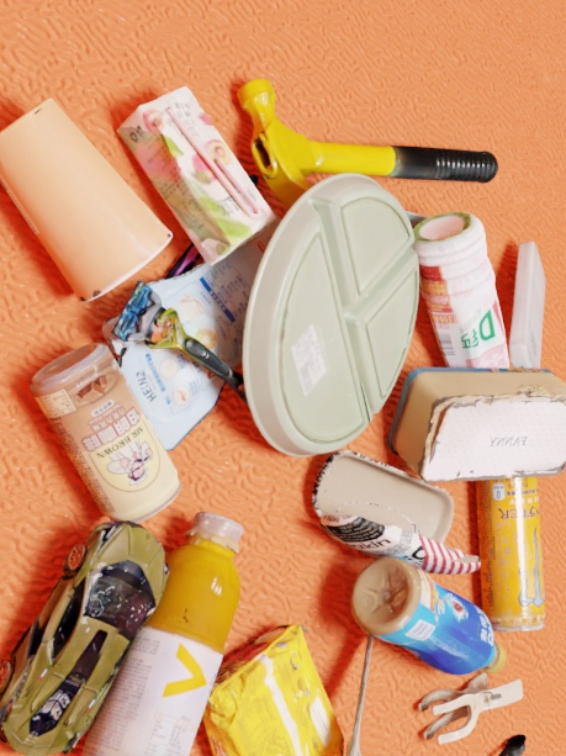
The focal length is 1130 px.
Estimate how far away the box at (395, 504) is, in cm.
94.2
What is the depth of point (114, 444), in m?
0.737
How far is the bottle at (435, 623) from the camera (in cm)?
95.5
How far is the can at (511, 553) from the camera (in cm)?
104.7
